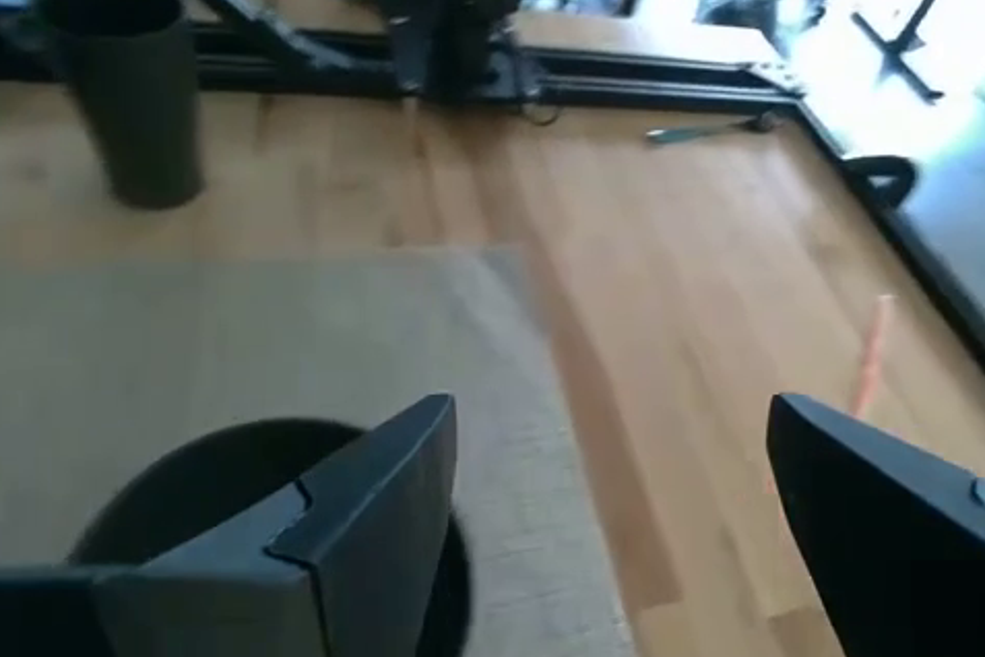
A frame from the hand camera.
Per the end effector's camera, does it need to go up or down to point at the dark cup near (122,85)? Up.
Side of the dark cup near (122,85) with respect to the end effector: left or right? Left.
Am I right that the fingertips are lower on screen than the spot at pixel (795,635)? No.
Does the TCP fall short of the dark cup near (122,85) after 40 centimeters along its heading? No.
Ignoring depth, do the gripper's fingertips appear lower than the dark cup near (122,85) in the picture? Yes.
